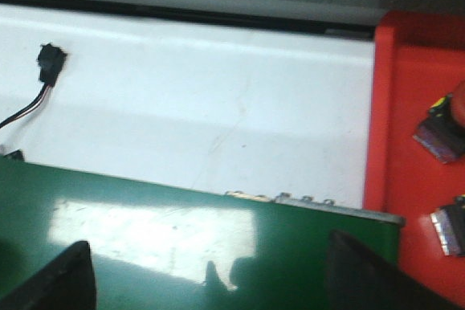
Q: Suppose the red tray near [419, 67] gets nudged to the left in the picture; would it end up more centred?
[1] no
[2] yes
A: 2
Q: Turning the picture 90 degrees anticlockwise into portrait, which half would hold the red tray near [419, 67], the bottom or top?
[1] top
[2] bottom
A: 1
